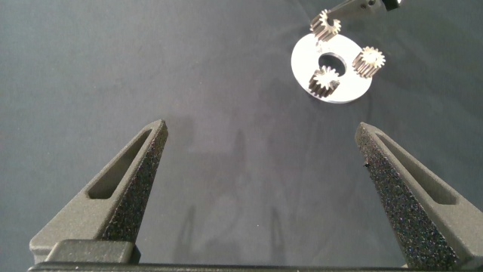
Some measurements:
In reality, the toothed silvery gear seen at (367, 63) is 0.022 meters wide.
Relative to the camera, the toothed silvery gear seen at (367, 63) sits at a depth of 0.227 meters.
